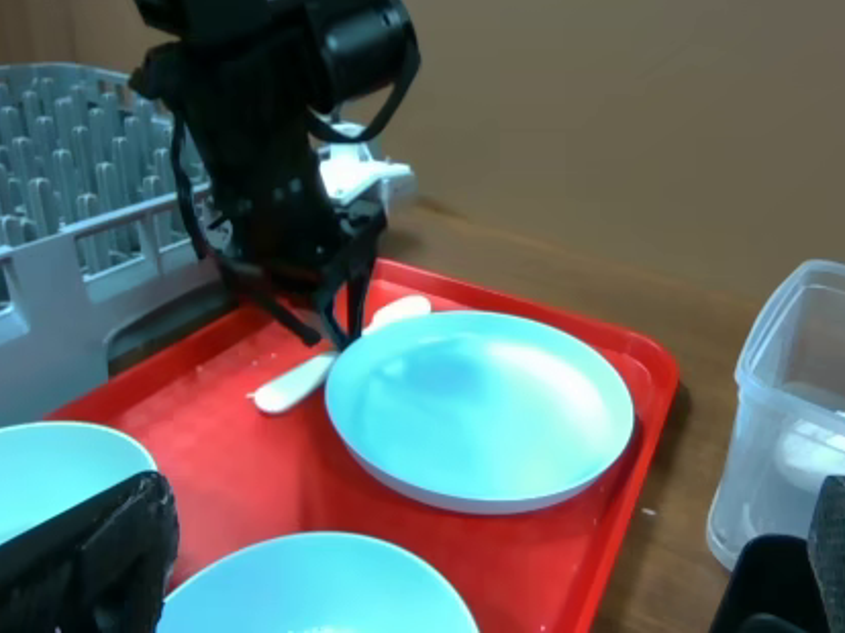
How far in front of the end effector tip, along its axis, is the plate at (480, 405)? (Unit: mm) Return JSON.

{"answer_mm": 269}

